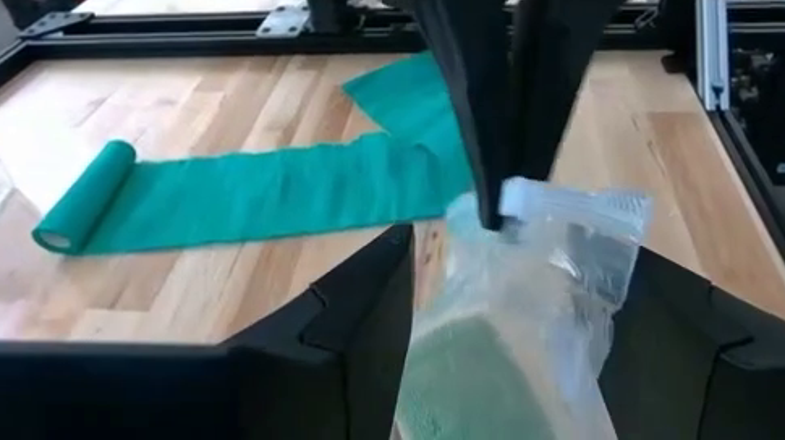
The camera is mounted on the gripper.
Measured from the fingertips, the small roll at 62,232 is 373 mm away.
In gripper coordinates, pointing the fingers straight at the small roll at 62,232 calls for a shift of 273 mm left and 121 mm down.
